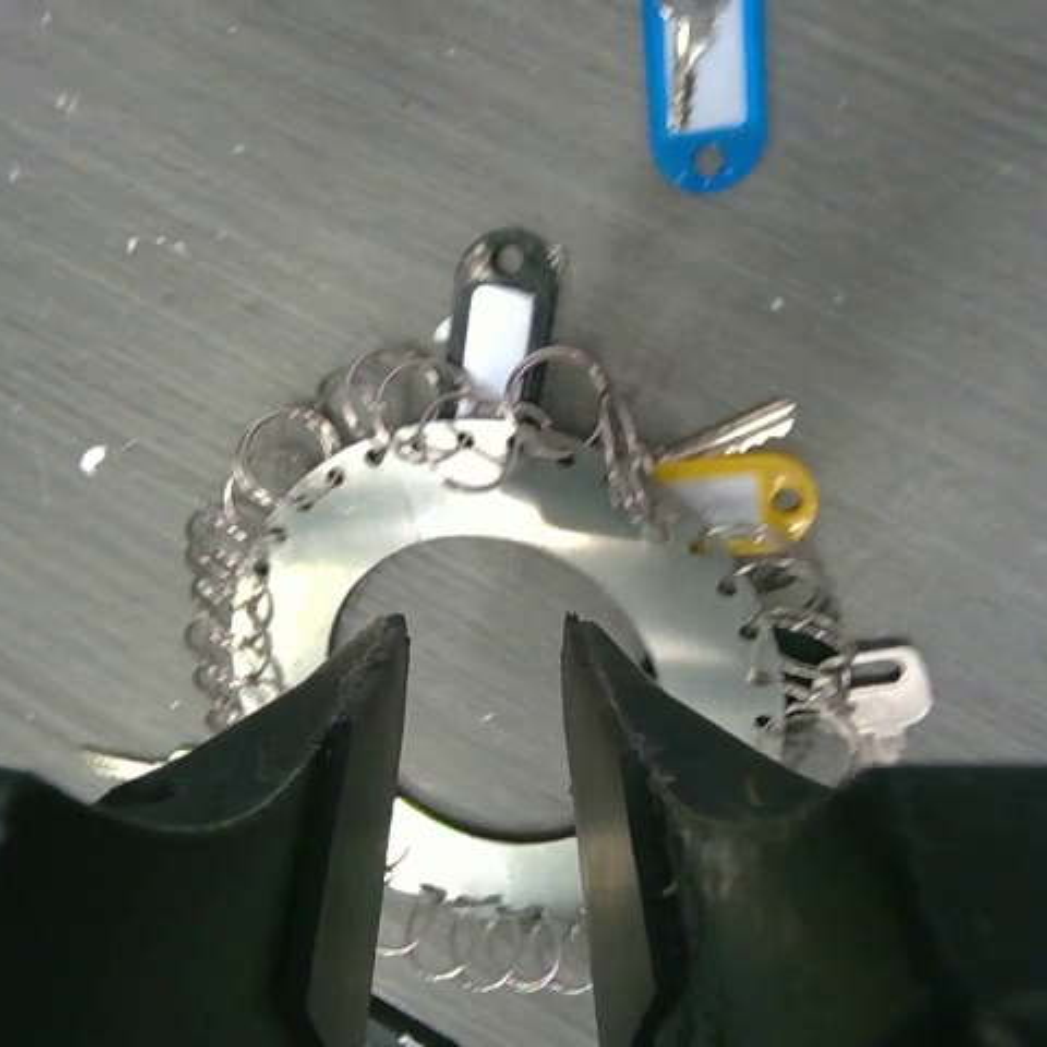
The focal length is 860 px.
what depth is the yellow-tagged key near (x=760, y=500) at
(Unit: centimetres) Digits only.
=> 18.4
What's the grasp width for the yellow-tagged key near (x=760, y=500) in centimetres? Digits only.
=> 2.8
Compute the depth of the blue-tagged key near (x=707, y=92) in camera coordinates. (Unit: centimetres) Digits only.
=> 16.2
